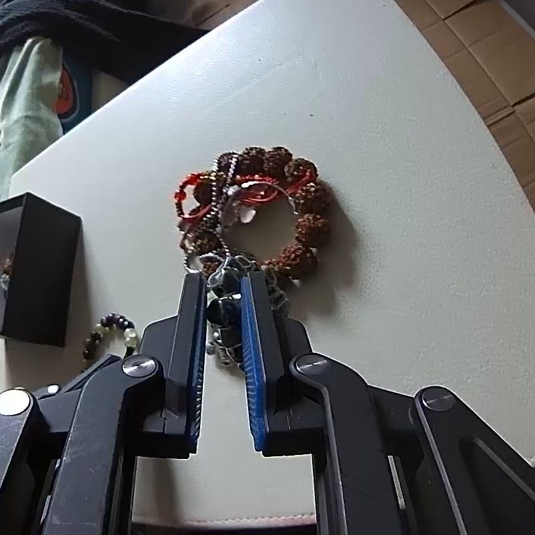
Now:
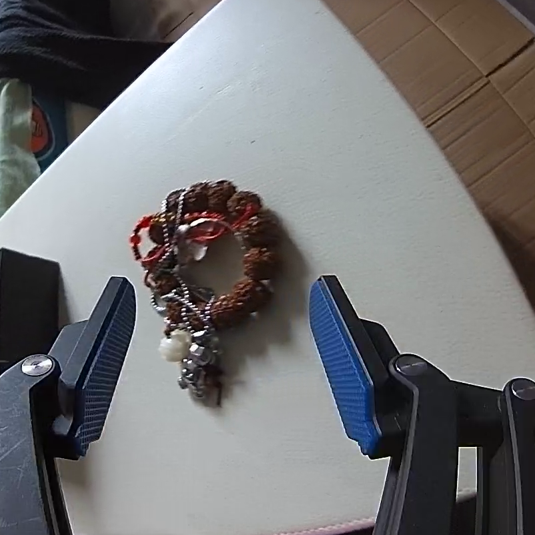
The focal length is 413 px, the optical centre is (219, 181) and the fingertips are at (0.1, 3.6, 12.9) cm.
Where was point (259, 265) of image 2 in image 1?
[313, 231]
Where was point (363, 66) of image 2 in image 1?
[428, 60]
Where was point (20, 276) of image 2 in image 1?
[40, 225]
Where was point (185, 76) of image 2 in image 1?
[240, 49]
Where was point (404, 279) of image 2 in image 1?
[452, 262]
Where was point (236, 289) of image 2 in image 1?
[285, 253]
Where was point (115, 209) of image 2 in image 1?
[149, 169]
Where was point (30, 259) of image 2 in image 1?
[53, 208]
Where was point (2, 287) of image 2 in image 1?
[21, 233]
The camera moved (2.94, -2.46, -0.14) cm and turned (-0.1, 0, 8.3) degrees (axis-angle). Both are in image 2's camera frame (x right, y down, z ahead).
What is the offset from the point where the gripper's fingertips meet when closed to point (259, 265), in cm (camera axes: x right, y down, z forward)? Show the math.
In image 1: (313, 231)
Lens distortion: small
Corrected for the turn = (313, 231) rotated by (0.1, 0, -8.3) degrees = (319, 216)
Shift in x = 319 - 259 = 60 px
Pixels from centre = 319 - 219 = 100 px
Depth = (focal length * move right - pixels from centre * move ahead) / shift = (413 * 2.94 - 100 * (-0.14)) / 60 = (1214.22 - (-14)) / 60 = 1228.22 / 60 = 20.5 cm
Right of the camera = (x - centre x) * depth / focal length = (259 - 219) * 20.5 / 413 = 2.0 cm
Down from the camera = (y - centre y) * depth / focal length = (265 - 181) * 20.5 / 413 = 4.2 cm
Offset = (right, down, depth) - fingertips = (2.0, 4.2, 20.5) - (0.1, 3.6, 12.9) = (1.9, 0.6, 7.6) cm
Between the fingers? no
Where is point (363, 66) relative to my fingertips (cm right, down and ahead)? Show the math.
In image 1: (428, 60)
Lens distortion: too large to triangulate
Estimated depth ~ 21.4 cm
Right of the camera ~ 8.0 cm
Down from the camera ~ -6.4 cm
Offset = (right, down, depth) - fingertips = (8.0, -6.4, 21.4) - (0.1, 3.6, 12.9) = (7.9, -10.0, 8.5) cm
Between the fingers? no
